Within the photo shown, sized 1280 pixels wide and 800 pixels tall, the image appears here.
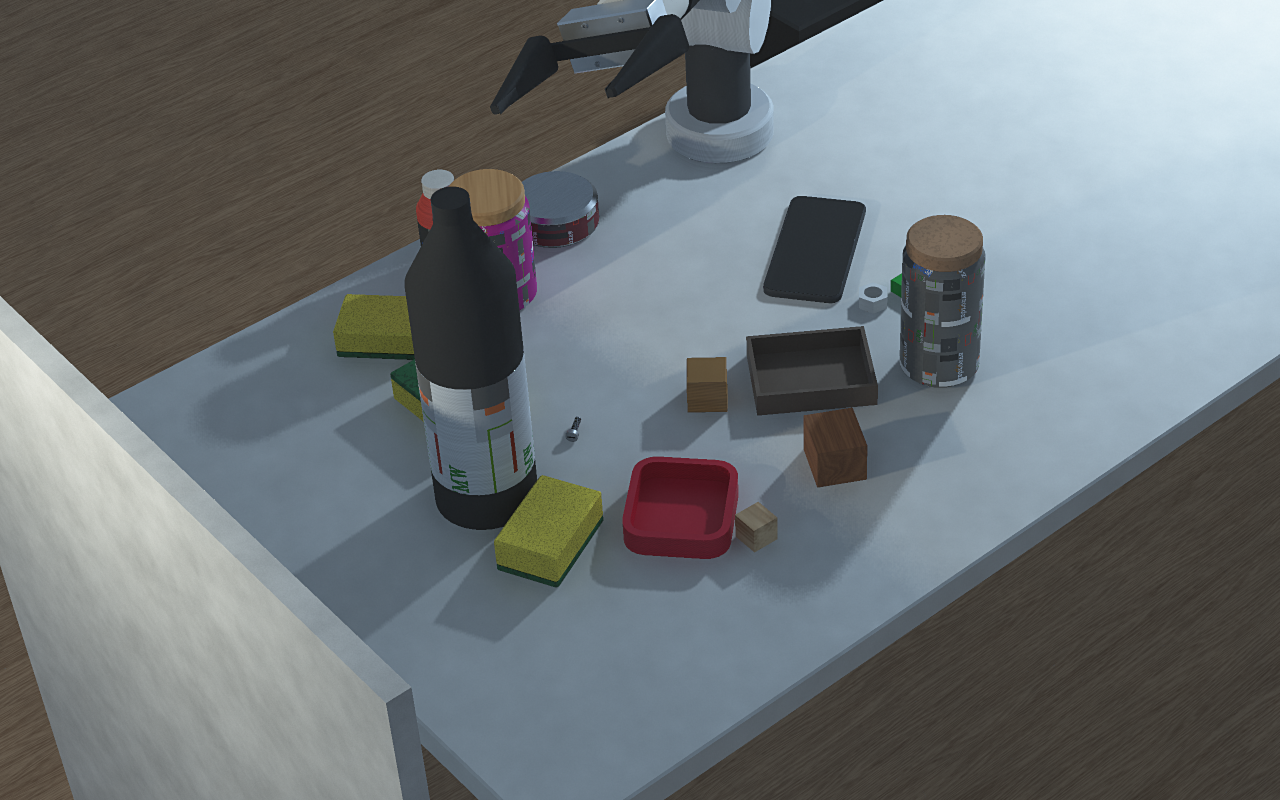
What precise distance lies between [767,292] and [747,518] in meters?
0.32

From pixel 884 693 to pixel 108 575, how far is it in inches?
49.61

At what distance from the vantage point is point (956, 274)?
2.03m

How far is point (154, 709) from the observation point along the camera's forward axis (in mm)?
1988

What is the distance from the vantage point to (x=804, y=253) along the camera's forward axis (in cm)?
225.8

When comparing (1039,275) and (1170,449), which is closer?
(1170,449)

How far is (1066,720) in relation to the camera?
2.87 m

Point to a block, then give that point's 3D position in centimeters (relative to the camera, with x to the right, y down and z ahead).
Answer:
(835,447), at (16.3, 4.0, 200.5)

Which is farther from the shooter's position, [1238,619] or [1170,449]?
[1238,619]

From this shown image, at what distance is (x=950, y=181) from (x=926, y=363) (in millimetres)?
316

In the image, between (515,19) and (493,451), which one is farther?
(515,19)

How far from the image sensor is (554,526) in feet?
6.42

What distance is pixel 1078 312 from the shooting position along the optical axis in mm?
2185

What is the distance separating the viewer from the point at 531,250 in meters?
2.20

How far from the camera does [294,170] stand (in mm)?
3814

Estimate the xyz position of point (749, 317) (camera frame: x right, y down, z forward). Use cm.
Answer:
(10.1, -7.6, 220.3)

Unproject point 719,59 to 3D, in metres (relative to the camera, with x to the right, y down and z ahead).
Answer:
(0.077, -0.331, 2.330)

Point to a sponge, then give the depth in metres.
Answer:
(374,328), 2.168 metres

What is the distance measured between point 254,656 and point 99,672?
1.418 feet
